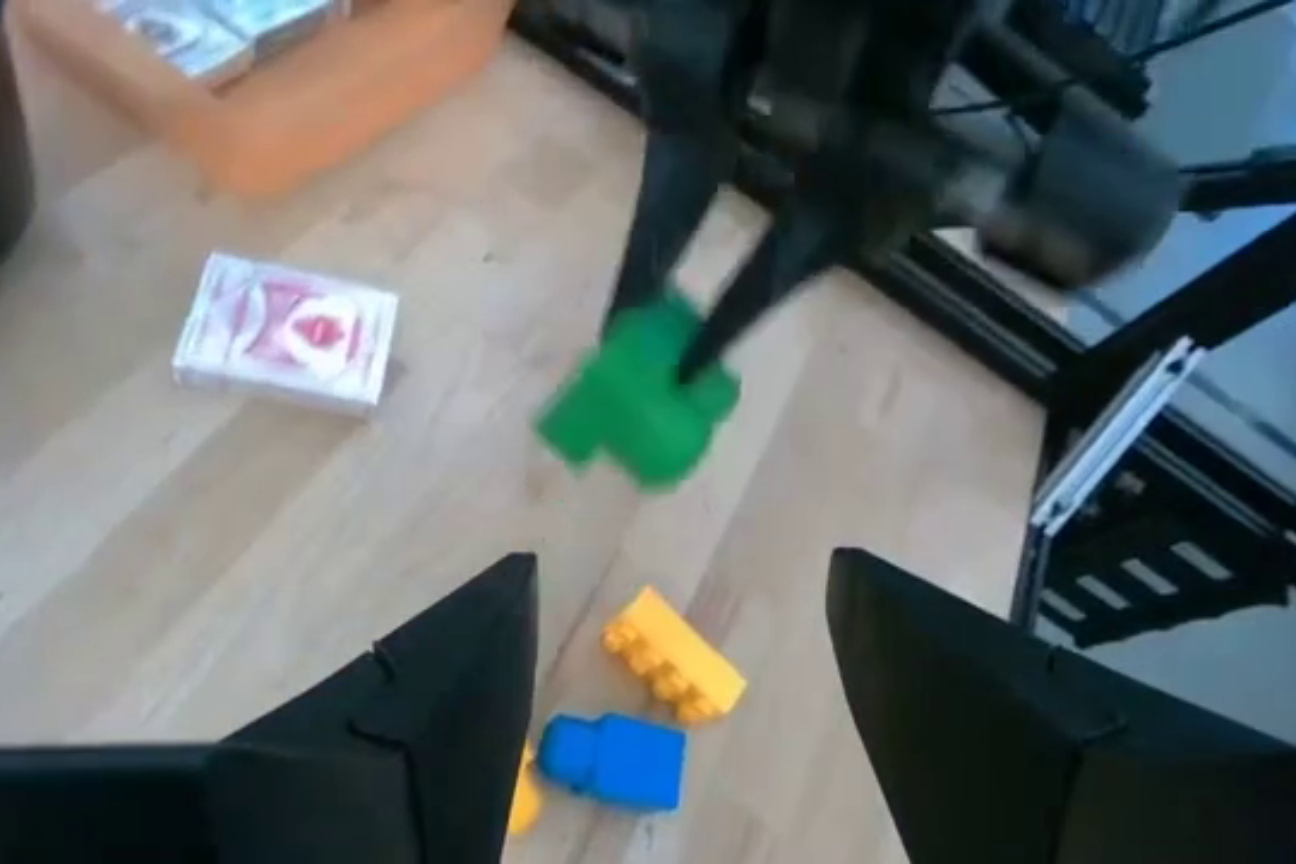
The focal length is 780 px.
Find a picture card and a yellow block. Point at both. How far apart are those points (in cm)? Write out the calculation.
Picture card: at (286, 332), depth ~ 37.0 cm
Yellow block: at (675, 654), depth ~ 35.2 cm
Offset in the image plane ~ 23.6 cm
Depth offset = 37.0 - 35.2 = 1.8 cm
Total distance = sqrt(offset in the image plane**2 + depth offset**2) = sqrt(23.6**2 + 1.8**2) = 23.7 cm
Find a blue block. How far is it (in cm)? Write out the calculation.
Location: (608, 762)
Edge pixels: (541, 744), (684, 773)
Span in the image = sqrt((684 - 541)**2 + (773 - 744)**2) = 146 px
Physical span ~ 6.2 cm
Depth = focal length * physical span / span in the image = 780 * 6.2 / 146 = 33.1 cm
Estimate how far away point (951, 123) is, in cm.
19.3
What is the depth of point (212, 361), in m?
0.354
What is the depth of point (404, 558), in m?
0.360
